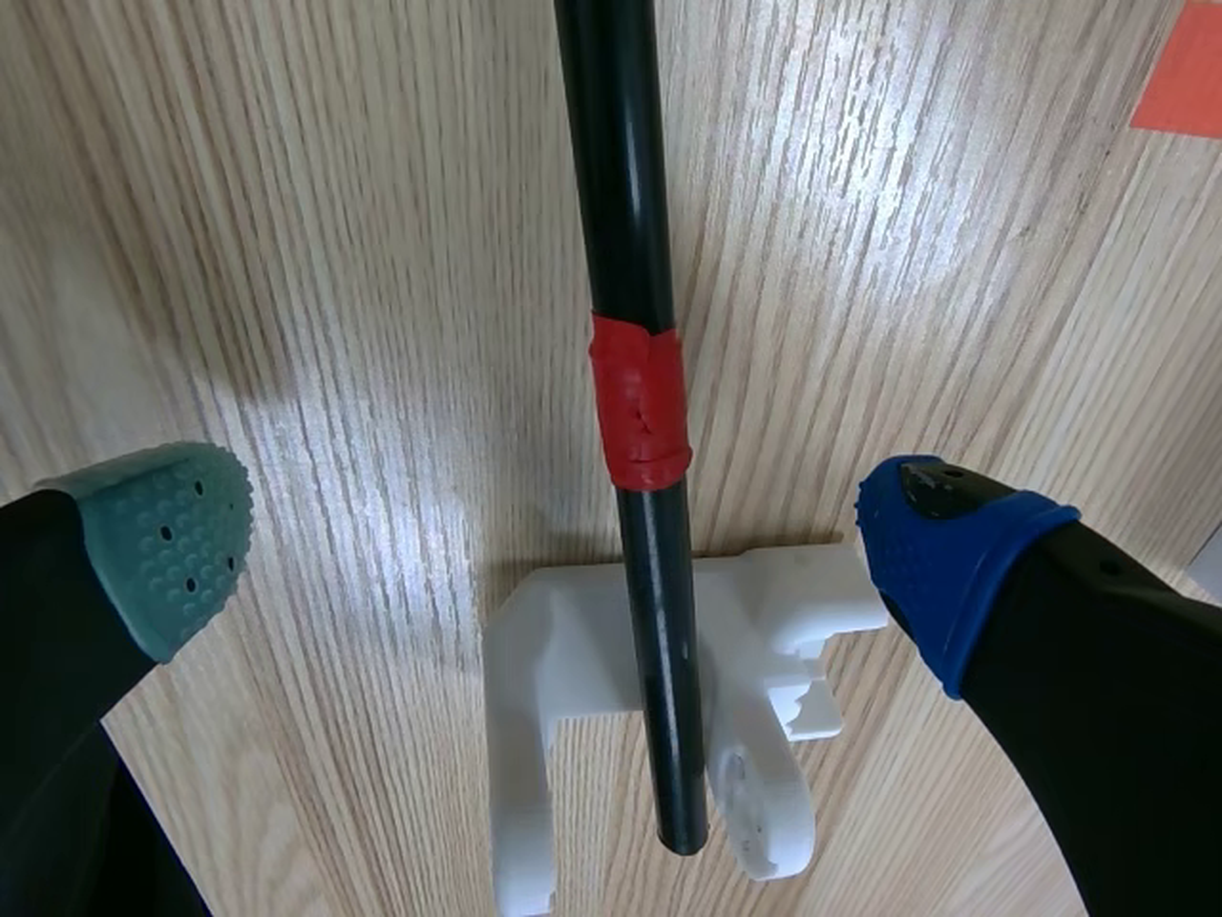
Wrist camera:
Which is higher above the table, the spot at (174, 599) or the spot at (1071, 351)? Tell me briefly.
The spot at (174, 599) is higher.
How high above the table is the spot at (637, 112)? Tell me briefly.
It's 2.8 cm up.
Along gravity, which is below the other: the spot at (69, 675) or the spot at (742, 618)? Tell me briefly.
The spot at (742, 618) is lower.
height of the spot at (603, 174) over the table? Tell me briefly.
It's 2.9 cm up.
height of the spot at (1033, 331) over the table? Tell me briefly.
Its height is 0.0 cm.
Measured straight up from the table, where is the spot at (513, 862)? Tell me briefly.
It's 5.2 cm up.
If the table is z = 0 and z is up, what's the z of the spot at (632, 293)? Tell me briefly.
It's 3.1 cm up.
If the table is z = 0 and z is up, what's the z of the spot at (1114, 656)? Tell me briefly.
Its height is 8.2 cm.
